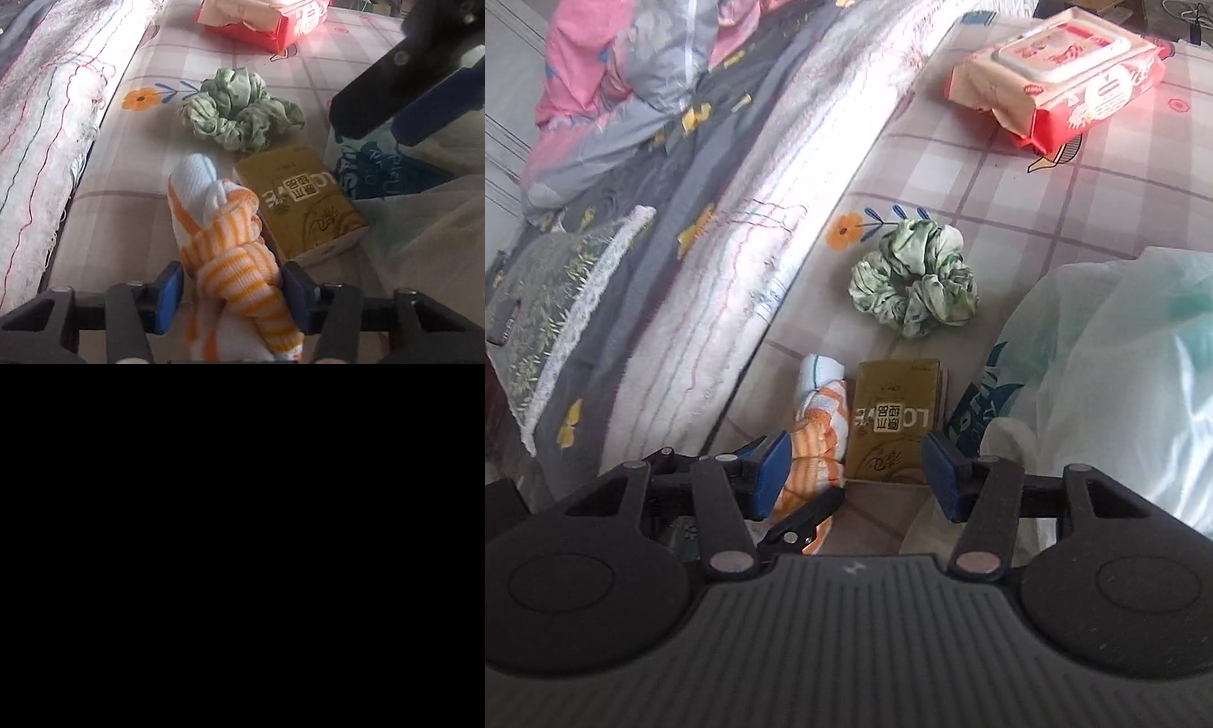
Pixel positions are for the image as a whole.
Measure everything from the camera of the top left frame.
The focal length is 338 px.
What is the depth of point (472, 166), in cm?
15.4
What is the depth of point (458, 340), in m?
0.06
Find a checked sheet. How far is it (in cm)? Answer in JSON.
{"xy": [148, 193], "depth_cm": 22.5}
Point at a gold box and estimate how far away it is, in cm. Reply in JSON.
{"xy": [302, 198], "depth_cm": 19.1}
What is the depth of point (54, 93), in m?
0.19
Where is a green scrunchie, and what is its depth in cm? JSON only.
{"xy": [239, 110], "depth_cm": 26.6}
